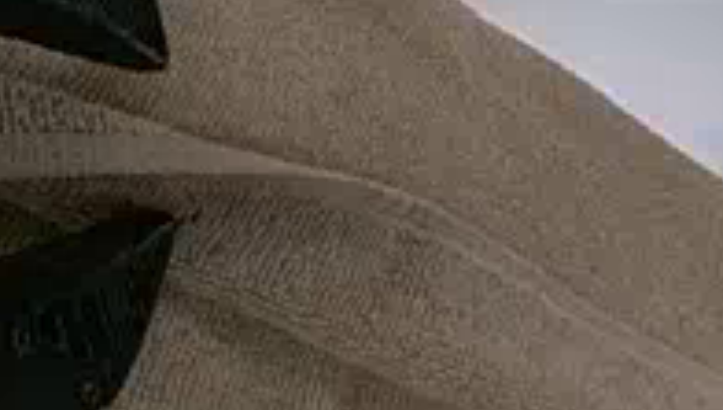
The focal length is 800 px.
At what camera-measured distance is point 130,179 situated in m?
0.188

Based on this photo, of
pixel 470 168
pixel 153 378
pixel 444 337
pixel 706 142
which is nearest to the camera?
pixel 153 378

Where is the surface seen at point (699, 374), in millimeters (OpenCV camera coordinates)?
(118, 59, 272)

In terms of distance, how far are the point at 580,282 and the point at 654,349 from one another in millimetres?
37

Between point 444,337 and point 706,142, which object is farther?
point 706,142

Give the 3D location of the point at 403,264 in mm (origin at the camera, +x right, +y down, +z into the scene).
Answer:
(12, 16, 217)

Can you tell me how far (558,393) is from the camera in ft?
0.769

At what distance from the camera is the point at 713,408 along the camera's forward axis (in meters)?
0.267

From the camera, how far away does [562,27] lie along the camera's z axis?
0.944 ft

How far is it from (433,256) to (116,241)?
87mm

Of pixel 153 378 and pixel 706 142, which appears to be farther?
pixel 706 142

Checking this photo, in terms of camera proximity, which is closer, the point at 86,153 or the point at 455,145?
the point at 86,153

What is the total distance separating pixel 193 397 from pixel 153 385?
10 mm

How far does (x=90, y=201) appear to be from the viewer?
187 mm

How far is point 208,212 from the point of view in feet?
0.643

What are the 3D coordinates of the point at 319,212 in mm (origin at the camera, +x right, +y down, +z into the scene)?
(-10, 2, 209)

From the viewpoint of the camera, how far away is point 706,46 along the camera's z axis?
0.327 m

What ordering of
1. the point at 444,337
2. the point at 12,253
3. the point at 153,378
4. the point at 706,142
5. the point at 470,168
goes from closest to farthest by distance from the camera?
1. the point at 12,253
2. the point at 153,378
3. the point at 444,337
4. the point at 470,168
5. the point at 706,142

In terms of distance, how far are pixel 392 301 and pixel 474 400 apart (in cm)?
3.8

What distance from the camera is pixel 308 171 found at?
20.6 cm

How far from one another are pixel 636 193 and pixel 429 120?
8.7 centimetres

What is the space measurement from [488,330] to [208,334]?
0.255ft

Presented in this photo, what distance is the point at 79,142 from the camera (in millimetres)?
180
